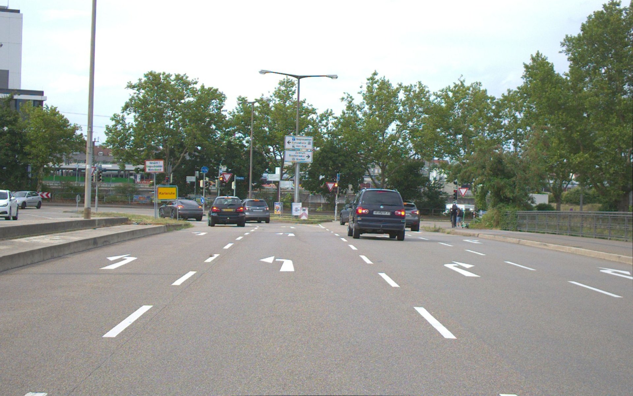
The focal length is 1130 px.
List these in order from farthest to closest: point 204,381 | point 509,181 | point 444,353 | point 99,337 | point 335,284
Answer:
point 509,181
point 335,284
point 99,337
point 444,353
point 204,381

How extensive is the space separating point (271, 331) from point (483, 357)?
236cm

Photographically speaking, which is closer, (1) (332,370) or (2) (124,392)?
(2) (124,392)

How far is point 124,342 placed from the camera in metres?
10.7

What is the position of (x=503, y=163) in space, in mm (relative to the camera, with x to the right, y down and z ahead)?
(11243, -1789, 67016)

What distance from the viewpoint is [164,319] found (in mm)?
12300

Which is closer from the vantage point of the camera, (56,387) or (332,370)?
(56,387)

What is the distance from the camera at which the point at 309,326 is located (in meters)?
12.0

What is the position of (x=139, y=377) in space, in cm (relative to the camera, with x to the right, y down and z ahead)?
(-135, 140, 873)

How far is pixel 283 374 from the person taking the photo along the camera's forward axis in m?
8.97

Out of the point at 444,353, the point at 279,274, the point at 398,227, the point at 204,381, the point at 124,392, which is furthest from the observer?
the point at 398,227

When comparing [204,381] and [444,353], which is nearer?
[204,381]

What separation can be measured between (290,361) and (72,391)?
6.98 feet

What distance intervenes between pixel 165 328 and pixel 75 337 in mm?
1078

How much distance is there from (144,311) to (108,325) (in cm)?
143

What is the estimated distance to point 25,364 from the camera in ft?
30.5

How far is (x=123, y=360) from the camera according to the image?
9593 millimetres

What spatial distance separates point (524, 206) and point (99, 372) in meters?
51.8

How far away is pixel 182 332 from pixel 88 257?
1187 cm

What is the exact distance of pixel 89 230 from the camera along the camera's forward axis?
2924cm

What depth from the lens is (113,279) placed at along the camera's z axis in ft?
57.5

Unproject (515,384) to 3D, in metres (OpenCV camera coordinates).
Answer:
(1.58, 1.49, 8.86)

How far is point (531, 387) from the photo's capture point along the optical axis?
28.5 feet
